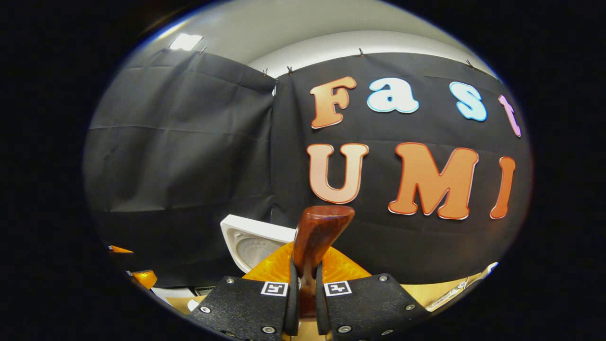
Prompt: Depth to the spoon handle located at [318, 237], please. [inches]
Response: ~3.1 inches

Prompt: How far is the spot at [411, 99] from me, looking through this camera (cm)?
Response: ~45.7 centimetres

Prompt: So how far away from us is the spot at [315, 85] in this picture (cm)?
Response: ~80.3 centimetres

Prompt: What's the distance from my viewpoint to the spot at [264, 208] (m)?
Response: ~0.978 metres

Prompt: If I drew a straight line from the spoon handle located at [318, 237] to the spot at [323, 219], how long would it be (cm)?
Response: ~1.3 centimetres

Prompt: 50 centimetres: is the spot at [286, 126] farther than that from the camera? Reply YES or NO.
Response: YES

